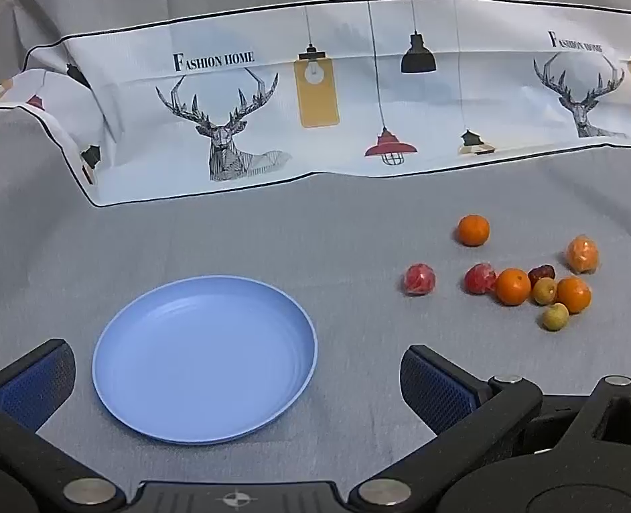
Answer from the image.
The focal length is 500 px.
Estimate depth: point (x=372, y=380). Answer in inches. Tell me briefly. Point (x=372, y=380) lies at roughly 16.8 inches from the camera.
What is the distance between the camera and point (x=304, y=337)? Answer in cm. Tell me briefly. In camera coordinates, point (x=304, y=337) has a depth of 44.7 centimeters.
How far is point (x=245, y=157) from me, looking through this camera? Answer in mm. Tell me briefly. From the viewpoint of this photo, point (x=245, y=157) is 741 millimeters away.
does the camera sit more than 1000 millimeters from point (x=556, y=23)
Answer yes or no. no
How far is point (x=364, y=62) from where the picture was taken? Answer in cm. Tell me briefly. Looking through the camera, point (x=364, y=62) is about 74.3 centimeters away.
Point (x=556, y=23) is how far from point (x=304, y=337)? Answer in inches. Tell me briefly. The segment joining point (x=304, y=337) and point (x=556, y=23) has a length of 26.5 inches.
